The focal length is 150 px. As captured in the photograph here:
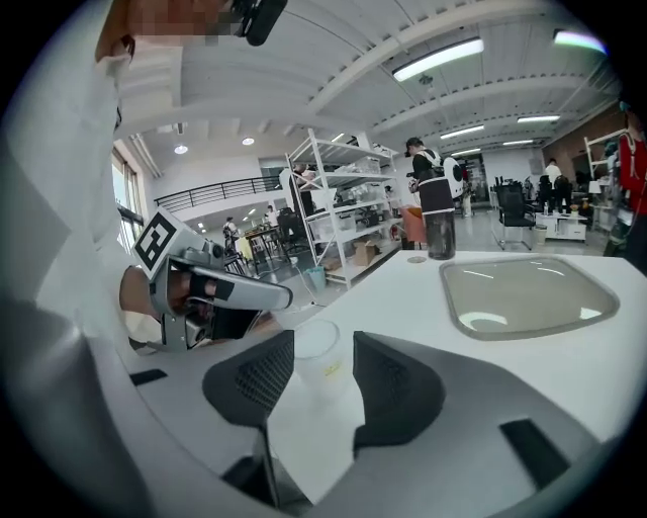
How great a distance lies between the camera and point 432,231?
37.5 cm

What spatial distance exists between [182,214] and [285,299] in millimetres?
8495

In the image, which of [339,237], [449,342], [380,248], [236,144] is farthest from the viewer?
[236,144]

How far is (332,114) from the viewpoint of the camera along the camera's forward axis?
2.326 m

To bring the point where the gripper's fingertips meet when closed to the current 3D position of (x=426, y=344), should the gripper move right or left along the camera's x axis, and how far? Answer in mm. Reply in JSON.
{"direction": "right", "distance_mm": 148}

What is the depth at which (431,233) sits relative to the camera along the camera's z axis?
381 millimetres

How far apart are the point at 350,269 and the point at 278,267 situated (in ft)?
6.096

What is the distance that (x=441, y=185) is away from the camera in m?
0.316

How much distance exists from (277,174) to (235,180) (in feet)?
8.765

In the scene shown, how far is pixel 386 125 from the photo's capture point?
2.847 meters

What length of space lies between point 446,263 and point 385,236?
3.410 metres

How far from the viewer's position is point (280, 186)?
8.305 meters

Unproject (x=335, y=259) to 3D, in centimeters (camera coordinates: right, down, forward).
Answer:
(20.2, 3.9, 242.6)

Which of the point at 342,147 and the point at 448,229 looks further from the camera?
the point at 342,147

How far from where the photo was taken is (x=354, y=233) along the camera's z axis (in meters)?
2.093

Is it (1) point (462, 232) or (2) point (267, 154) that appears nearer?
(1) point (462, 232)

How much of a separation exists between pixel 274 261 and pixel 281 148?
7.686 metres

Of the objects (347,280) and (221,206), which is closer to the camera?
(347,280)

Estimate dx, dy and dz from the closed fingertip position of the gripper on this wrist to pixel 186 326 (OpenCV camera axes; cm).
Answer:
(-14.6, 2.5, 2.4)

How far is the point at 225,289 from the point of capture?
5.33 inches

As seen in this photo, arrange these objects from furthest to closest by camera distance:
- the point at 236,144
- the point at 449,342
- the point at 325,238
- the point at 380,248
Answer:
1. the point at 236,144
2. the point at 380,248
3. the point at 325,238
4. the point at 449,342

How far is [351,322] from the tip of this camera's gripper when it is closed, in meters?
0.180

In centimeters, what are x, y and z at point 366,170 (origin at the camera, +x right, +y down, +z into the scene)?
(72.1, -141.9, 226.9)

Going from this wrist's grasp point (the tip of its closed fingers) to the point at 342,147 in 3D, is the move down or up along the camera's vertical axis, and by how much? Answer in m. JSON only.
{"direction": "up", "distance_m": 1.589}

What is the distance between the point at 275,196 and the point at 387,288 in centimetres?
898.6

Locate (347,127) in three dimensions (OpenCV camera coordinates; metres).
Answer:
(0.518, -2.690, 2.623)

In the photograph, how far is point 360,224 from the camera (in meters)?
2.347
